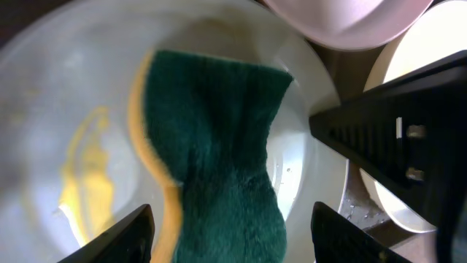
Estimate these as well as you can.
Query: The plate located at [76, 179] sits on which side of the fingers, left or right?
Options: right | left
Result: left
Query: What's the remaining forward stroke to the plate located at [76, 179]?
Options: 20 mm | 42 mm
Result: 20 mm
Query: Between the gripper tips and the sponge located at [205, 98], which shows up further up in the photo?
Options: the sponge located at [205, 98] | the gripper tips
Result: the sponge located at [205, 98]
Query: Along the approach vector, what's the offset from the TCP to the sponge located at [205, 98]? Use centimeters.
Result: 2.0 cm
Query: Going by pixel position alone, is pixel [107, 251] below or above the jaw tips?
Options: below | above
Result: below
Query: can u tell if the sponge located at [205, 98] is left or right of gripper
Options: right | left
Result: left
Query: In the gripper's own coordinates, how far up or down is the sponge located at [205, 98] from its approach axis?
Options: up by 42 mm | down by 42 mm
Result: up by 42 mm
